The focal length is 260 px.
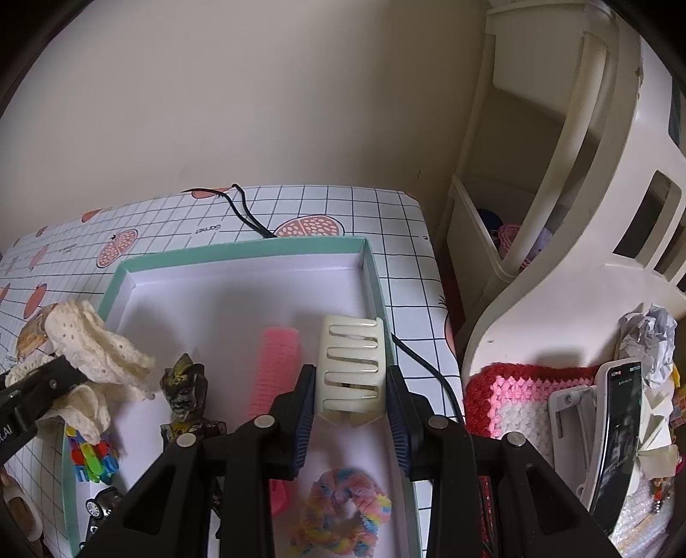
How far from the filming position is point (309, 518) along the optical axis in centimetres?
8.7

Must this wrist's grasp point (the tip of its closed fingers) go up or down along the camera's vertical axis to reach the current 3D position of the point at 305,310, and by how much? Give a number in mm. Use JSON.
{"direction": "up", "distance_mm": 31}

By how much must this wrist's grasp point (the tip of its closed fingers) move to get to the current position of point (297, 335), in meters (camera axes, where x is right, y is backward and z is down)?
(-0.030, -0.022, -0.018)

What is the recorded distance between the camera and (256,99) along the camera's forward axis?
263 millimetres

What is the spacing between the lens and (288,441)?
0.072 m

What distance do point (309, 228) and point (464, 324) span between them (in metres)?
0.217

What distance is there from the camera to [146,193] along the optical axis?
35.9 centimetres

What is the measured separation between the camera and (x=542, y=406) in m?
0.155

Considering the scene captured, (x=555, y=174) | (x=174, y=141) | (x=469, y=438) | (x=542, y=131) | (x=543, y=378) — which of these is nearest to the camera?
(x=469, y=438)

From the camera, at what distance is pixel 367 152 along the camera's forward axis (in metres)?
0.333

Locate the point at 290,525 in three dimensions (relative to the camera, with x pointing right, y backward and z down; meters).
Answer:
(-0.031, -0.103, 0.121)

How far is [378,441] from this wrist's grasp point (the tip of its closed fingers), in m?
0.046

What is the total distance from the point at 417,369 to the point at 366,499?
0.312ft

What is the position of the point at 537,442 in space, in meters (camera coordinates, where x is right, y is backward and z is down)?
(0.144, -0.141, 0.106)

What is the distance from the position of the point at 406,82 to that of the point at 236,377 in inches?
14.70

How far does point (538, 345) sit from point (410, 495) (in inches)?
5.60

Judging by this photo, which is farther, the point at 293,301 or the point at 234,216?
the point at 234,216

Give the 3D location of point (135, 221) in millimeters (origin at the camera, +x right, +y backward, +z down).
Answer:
(-293, -264, -113)

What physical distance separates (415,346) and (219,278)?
163mm

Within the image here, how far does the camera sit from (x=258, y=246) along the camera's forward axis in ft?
0.629

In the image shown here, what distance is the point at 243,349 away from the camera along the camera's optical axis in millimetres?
166

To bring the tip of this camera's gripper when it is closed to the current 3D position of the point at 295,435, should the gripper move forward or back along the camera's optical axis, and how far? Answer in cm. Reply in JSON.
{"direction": "back", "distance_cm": 5.5}

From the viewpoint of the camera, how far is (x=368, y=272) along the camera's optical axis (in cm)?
18.9

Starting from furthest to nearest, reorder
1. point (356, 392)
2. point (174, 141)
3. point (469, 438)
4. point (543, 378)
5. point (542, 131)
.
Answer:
point (174, 141)
point (542, 131)
point (543, 378)
point (356, 392)
point (469, 438)

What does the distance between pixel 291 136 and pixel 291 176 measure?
6.7 centimetres

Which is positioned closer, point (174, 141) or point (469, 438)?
point (469, 438)

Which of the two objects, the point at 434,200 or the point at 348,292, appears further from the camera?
the point at 434,200
